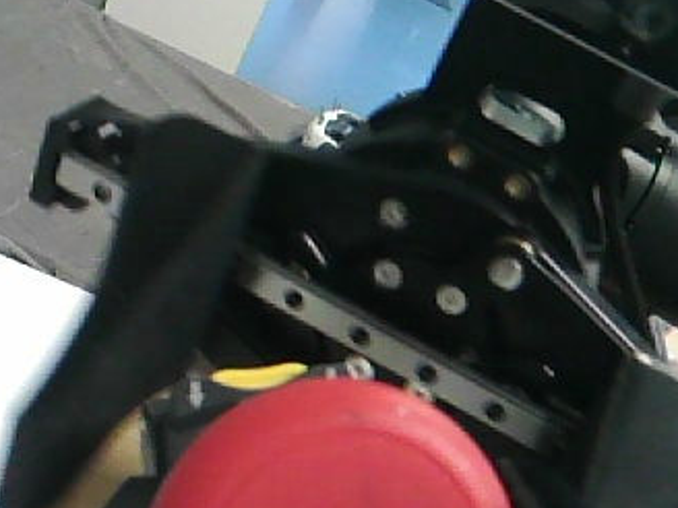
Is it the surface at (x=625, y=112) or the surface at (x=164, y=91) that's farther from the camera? Of the surface at (x=625, y=112) and the surface at (x=164, y=91), the camera is farther from the surface at (x=164, y=91).
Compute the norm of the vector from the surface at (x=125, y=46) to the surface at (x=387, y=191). The Euclidean distance from the surface at (x=125, y=46) to the surface at (x=387, y=191) measures 115.0 centimetres.
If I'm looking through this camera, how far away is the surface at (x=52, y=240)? The distance from the camera to the surface at (x=52, y=240) is 89.8 centimetres.
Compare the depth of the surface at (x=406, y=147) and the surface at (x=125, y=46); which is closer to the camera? Comparing the surface at (x=406, y=147) with the surface at (x=125, y=46), the nearer to the camera is the surface at (x=406, y=147).
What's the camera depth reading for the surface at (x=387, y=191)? The estimated depth of the surface at (x=387, y=191) from the camera is 20.3 centimetres.
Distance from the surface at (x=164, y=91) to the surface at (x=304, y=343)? As the crow flies, the surface at (x=304, y=343) to the surface at (x=164, y=91) is 105.0 centimetres.
